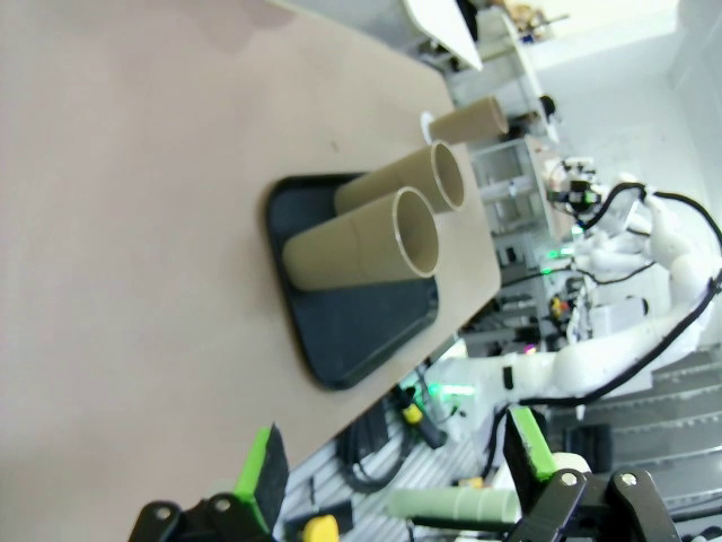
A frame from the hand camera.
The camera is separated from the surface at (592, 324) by 202.6 cm.
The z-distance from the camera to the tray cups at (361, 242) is 37.0 cm.
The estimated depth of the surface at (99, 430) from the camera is 25.9 cm.
